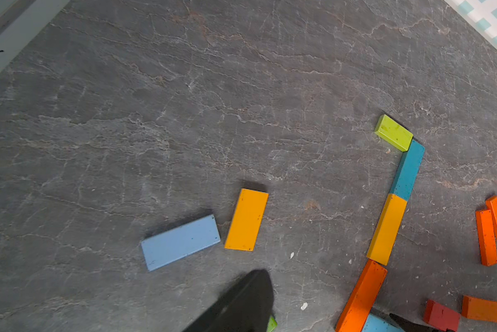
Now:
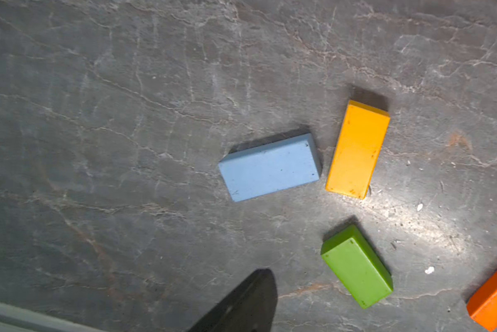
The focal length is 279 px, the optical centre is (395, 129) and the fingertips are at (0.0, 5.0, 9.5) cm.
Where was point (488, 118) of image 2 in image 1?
[327, 190]
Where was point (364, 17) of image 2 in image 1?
[250, 142]
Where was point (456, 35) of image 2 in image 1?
[302, 148]
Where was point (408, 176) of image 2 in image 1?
[282, 234]
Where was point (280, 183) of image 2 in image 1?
[190, 249]
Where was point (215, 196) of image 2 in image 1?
[125, 278]
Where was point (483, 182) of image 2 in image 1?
[330, 229]
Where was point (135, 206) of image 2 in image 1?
[35, 304]
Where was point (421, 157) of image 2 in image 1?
[289, 219]
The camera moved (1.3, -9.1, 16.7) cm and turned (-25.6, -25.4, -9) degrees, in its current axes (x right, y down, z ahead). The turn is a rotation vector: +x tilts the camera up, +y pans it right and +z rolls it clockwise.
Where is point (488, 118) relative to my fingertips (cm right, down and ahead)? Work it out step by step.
Match in image 1: (327, 190)
Lens distortion: small, but non-square pixels can throw off triangulation
Depth by eye ≈ 20.7 cm
Right of the camera = (x - centre x) × depth / focal length = (488 - 395) × 20.7 / 279 = 6.9 cm
Down from the camera = (y - centre y) × depth / focal length = (118 - 129) × 20.7 / 279 = -0.8 cm
Offset = (right, down, depth) - fingertips = (6.9, -0.8, 20.7) - (0.0, 5.0, 9.5) = (6.9, -5.8, 11.2) cm
Would the fingertips close on that exact spot? no
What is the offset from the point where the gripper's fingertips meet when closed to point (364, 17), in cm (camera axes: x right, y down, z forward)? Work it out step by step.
Match in image 1: (250, 142)
Lens distortion: small
Without the rotation = (250, 142) rotated by (25.6, 25.4, 9) degrees = (390, 2)
Shift in x = 390 - 364 = 26 px
Pixels from centre = 390 - 395 = -5 px
Depth = (focal length × move right - pixels from centre × move ahead) / shift = (279 × 1.3 - (-5) × 16.7) / 26 = (362.7 - (-83.5)) / 26 = 446.2 / 26 = 17.2 cm
Right of the camera ≈ -1.9 cm
Down from the camera ≈ -6.5 cm
Offset = (right, down, depth) - fingertips = (-1.9, -6.5, 17.2) - (0.0, 5.0, 9.5) = (-1.9, -11.5, 7.7) cm
Would the fingertips close on that exact spot? no
